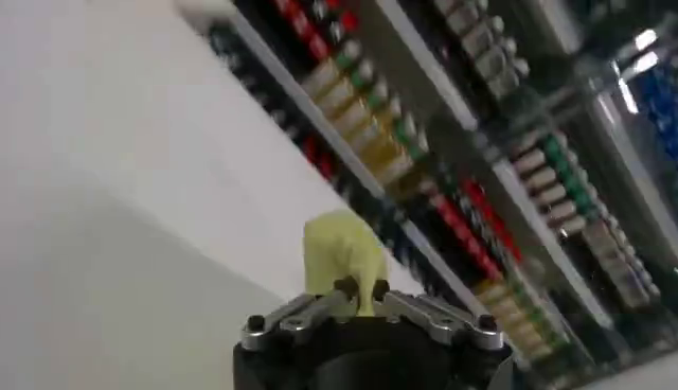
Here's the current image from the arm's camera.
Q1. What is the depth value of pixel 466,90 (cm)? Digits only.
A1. 106.5

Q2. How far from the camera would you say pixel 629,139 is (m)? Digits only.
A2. 1.094

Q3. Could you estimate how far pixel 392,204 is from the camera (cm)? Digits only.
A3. 109.7

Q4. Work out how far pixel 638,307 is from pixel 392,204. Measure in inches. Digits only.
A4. 42.0

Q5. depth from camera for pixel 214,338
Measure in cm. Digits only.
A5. 26.3

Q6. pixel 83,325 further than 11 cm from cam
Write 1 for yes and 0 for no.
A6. 1

